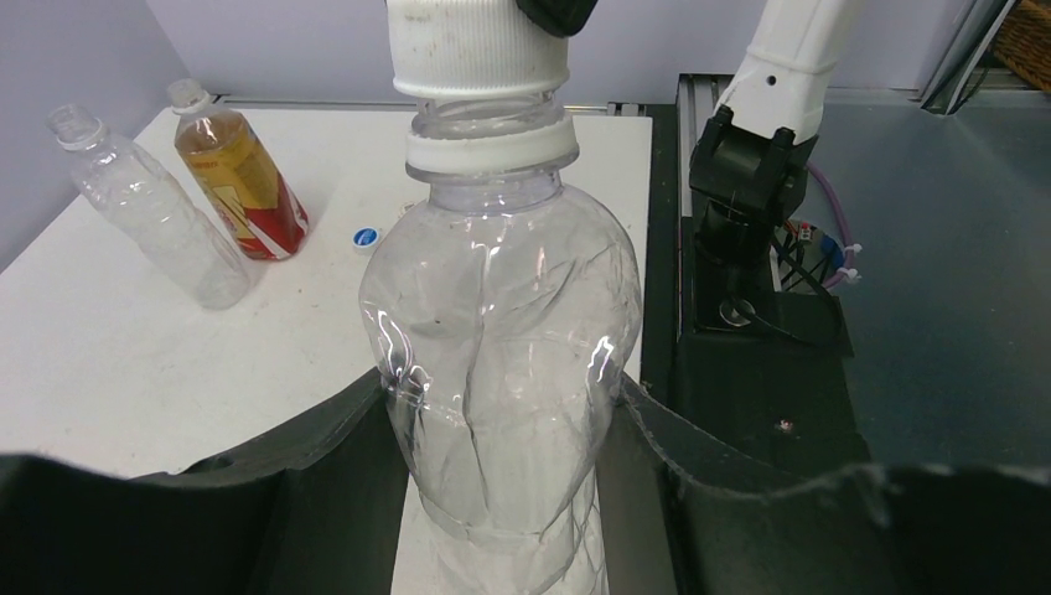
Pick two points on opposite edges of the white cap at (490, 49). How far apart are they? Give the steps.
Physical size: about 2.7 cm
Opposite edges: (392, 49), (567, 49)
Size in the image = 567 - 392 = 175 px
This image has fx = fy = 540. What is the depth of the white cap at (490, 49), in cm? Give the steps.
Depth = focal length * physical size / size in the image = 540 * 2.7 / 175 = 8.3 cm
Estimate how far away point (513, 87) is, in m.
0.081
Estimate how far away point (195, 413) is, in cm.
46.1
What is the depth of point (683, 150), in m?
0.620
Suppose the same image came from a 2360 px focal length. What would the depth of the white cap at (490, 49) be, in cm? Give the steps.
Depth = focal length * physical size / size in the image = 2360 * 2.7 / 175 = 36.4 cm
